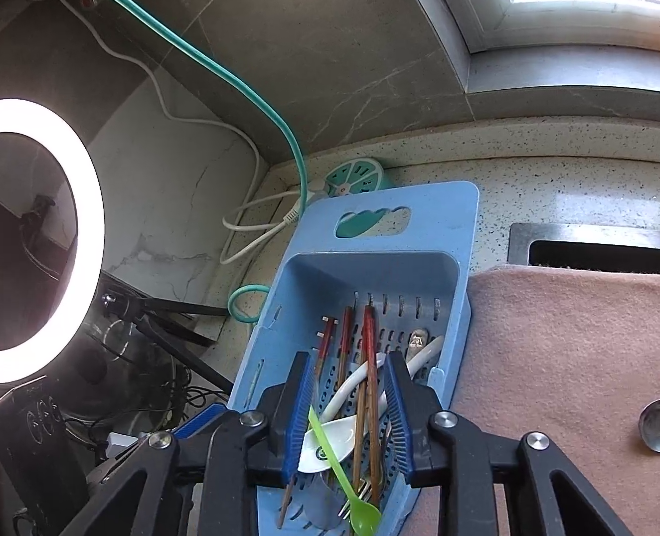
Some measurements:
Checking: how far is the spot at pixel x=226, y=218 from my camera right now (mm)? about 470 millimetres
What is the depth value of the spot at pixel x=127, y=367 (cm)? about 48.0 centimetres
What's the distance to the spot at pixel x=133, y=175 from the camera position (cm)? about 34.9 centimetres
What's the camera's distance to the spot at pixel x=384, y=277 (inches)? about 10.3 inches
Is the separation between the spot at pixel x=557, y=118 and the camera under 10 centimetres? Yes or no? no
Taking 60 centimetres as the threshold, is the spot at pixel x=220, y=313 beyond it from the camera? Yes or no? no
